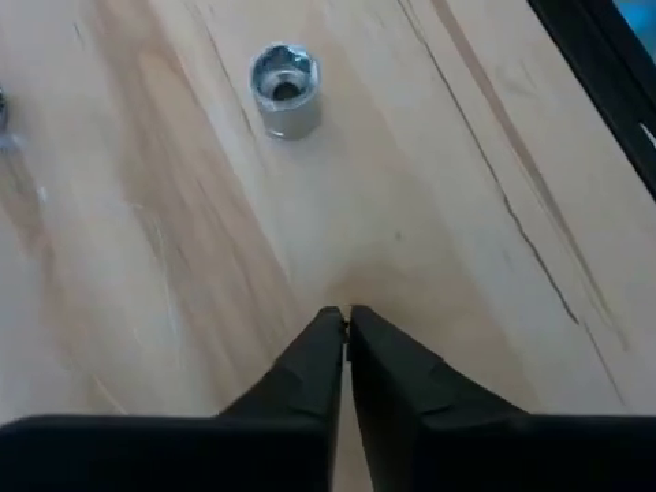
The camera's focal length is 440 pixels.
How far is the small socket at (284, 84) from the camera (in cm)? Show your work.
Physical span ~ 2.3 cm
Opposite edges: (283, 44), (286, 138)
Apparent span = sqrt((286 - 283)**2 + (138 - 44)**2) = 94 px
Distance = focal length * physical span / apparent span = 440 * 2.3 / 94 = 10.8 cm
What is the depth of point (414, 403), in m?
0.06
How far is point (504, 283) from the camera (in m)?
0.11
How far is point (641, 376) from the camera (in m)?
0.11
